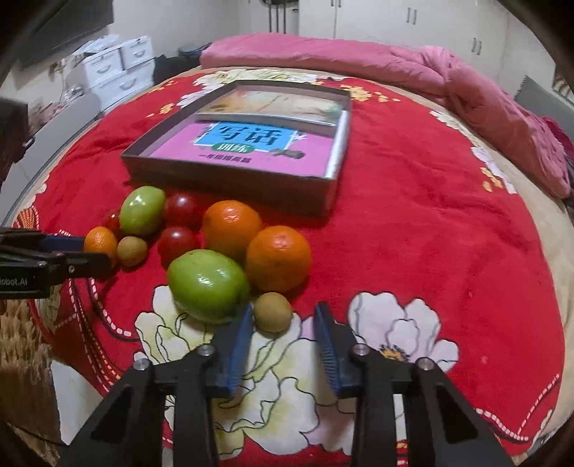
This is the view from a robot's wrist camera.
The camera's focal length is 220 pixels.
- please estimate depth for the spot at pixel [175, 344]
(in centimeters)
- 11.7 centimeters.
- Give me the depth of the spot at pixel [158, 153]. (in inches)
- It's 8.8 inches away.
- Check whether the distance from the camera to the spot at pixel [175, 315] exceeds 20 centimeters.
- no
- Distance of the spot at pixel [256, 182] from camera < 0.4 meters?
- yes
